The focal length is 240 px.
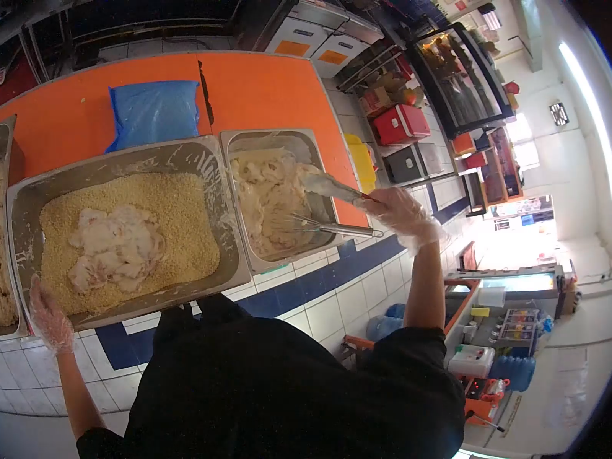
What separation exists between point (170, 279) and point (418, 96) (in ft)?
7.33

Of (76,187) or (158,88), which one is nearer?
(76,187)

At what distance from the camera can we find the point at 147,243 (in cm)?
42.4

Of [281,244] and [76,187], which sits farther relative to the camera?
[281,244]

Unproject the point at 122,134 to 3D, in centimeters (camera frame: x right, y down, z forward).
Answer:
(-42.5, -23.0, 39.7)

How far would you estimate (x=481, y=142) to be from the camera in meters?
1.31

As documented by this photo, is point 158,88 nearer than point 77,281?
No

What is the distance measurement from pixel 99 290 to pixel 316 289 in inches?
53.32

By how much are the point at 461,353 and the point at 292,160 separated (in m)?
1.61

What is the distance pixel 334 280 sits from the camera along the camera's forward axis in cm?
163.8

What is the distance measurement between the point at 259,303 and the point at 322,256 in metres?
0.54

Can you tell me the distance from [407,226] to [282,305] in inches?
47.37

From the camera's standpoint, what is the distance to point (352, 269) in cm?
174.8

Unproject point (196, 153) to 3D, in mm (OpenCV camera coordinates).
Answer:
(-236, -167, 455)

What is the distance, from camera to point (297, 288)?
59.16 inches

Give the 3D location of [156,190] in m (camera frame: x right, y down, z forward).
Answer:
(-0.345, -0.092, 0.466)

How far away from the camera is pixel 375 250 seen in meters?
1.91

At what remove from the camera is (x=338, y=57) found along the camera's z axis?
142.5 cm

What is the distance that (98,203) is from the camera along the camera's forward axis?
1.208 feet

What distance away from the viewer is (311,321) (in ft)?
4.86

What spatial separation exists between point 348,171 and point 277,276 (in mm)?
848
